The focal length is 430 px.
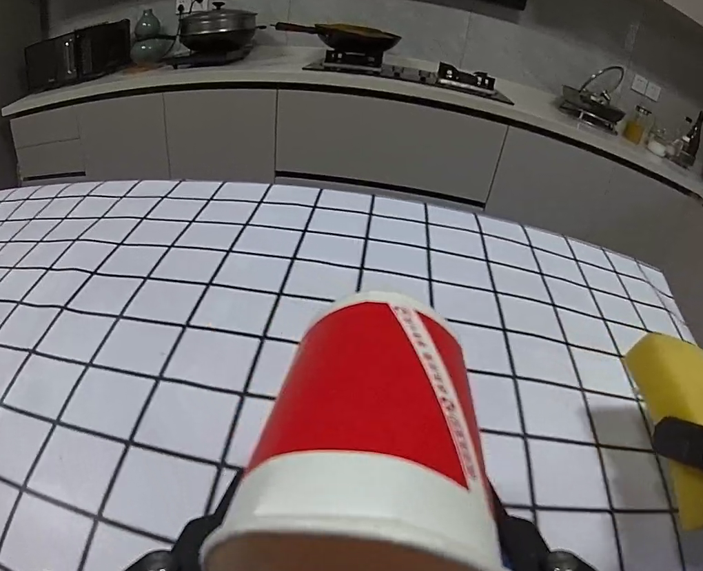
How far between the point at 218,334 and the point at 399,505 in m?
0.181

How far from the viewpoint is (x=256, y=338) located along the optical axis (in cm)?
22.1

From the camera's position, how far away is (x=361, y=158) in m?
1.460

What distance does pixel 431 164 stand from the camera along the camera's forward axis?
4.734 ft

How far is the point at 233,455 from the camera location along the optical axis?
0.164 meters

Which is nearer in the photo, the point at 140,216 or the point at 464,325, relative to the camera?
the point at 464,325

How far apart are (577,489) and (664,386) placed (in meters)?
0.067

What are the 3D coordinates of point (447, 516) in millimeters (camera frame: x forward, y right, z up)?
(60, 16, -37)

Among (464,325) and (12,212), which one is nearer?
(464,325)

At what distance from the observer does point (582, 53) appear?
153.5 centimetres

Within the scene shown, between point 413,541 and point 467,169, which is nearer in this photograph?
point 413,541

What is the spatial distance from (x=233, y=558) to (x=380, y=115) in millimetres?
1444

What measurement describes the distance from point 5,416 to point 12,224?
0.844 ft

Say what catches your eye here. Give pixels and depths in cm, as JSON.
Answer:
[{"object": "red cup", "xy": [370, 441], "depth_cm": 7.1}]

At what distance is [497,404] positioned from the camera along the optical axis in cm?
20.2

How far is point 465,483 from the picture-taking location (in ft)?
0.229

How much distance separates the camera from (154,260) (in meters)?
0.274

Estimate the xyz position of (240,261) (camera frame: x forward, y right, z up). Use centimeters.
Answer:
(27.8, -7.4, 1.8)
